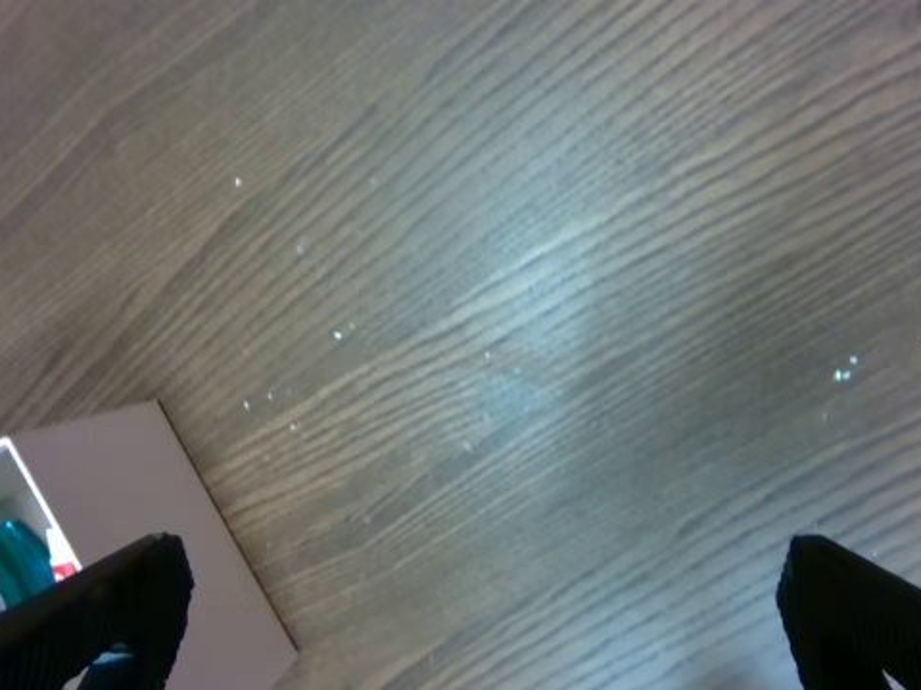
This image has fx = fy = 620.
Left or right of the gripper: the box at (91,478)? -> Left.
What is the depth gap between the gripper fingertips and the box, along the approach direction only? -> 19.1 centimeters.
